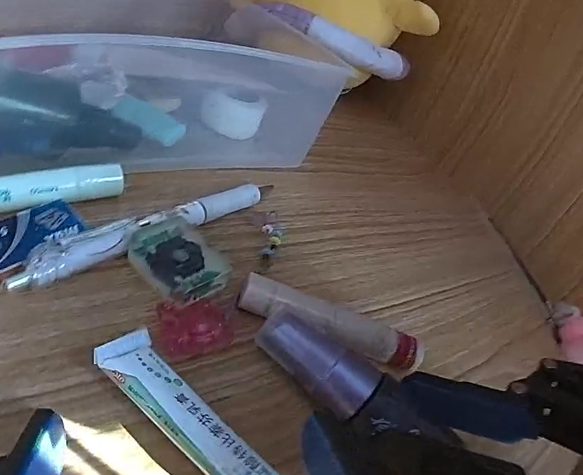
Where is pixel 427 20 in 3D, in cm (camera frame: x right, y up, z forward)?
(11.9, 17.7, 30.8)

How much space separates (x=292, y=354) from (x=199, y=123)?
120 millimetres

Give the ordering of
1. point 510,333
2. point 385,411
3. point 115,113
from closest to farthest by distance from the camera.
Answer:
1. point 385,411
2. point 115,113
3. point 510,333

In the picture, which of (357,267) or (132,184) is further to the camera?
(357,267)

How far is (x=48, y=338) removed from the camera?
0.408ft

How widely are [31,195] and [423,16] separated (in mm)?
313

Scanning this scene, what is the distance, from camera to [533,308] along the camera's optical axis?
0.29 m

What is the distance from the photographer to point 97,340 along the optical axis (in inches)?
5.22

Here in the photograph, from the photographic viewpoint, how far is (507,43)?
0.33 m

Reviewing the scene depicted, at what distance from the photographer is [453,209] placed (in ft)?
1.12

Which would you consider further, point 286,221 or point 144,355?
point 286,221

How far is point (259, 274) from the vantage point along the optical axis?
18.9 cm

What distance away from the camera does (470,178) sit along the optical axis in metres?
0.38

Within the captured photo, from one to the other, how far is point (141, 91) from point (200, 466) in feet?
0.48

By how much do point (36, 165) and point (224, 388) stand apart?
0.13 meters

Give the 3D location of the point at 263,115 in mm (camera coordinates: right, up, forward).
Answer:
(-12, 65, 223)

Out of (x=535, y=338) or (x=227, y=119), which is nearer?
(x=227, y=119)

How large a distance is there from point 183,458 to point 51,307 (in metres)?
0.07

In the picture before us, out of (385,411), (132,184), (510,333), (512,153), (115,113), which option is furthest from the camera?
(512,153)

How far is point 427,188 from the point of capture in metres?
0.34

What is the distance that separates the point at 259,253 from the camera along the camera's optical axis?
7.83 inches

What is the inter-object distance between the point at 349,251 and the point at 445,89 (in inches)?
9.92

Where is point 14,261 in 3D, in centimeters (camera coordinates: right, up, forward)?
(-9.9, -0.6, 13.2)
